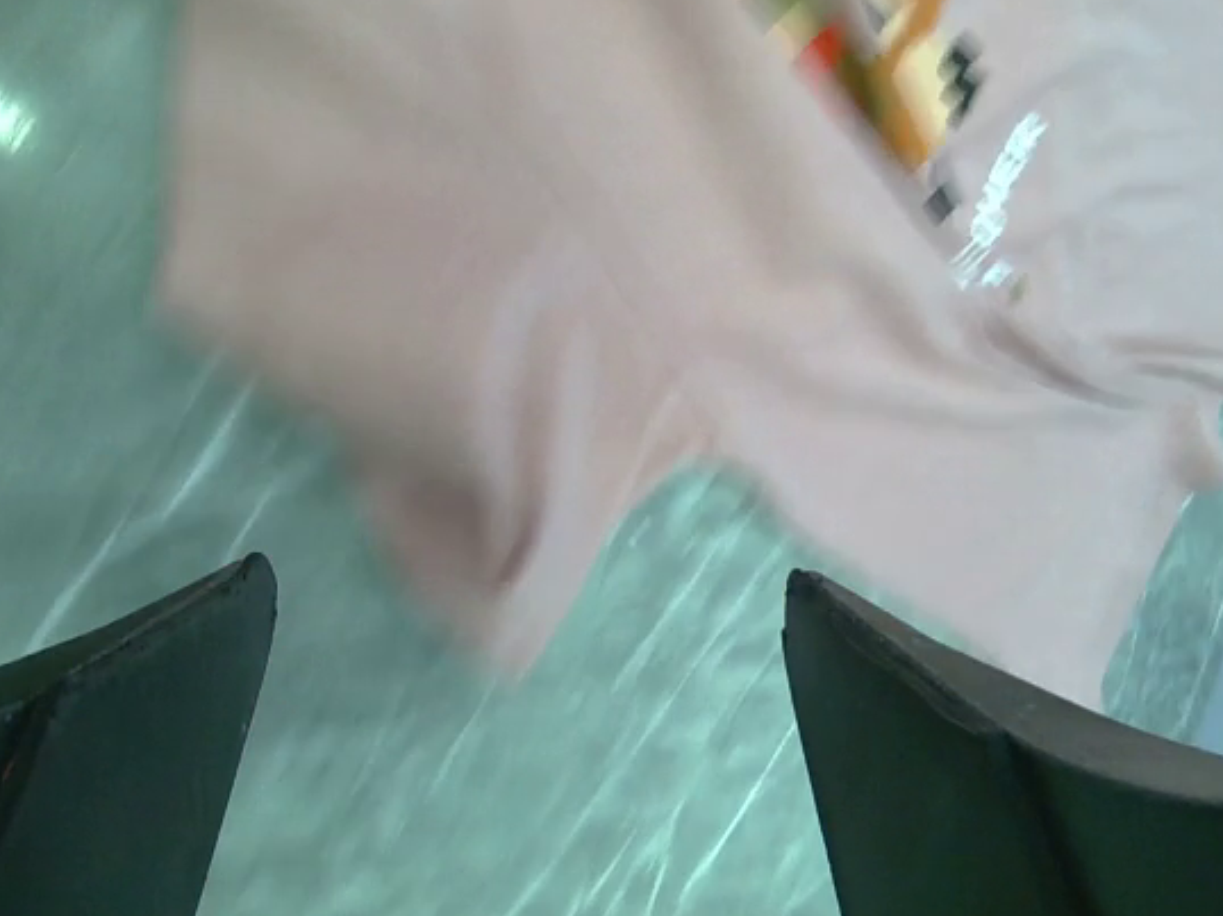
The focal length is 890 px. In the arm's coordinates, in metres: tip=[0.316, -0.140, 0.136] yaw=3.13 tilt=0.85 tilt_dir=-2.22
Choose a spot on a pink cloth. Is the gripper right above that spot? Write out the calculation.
Pink cloth: at (514, 201)
Going straight down, the gripper lands at: (295, 454)
Offset right in the image ~ 0.070 m
Offset up in the image ~ 0.071 m
Image right, in the arm's axes = (cos(yaw), sin(yaw)) = (cos(3.13), sin(3.13)) = (-1.000, 0.012)
Image up, in the arm's axes = (-sin(yaw), cos(yaw)) = (-0.012, -1.000)
Move = offset right * image right + offset up * image up = 0.070 * (-1.000, 0.012) + 0.071 * (-0.012, -1.000) = (-0.071, -0.070) m
New position = tip + move = (0.316, -0.140) + (-0.071, -0.070) = (0.245, -0.210) m
Distance to move = sqrt((-0.071)**2 + (-0.070)**2) = 0.100 m
Lined up (within 0.02 m)? 0.100 >= 0.02, so no
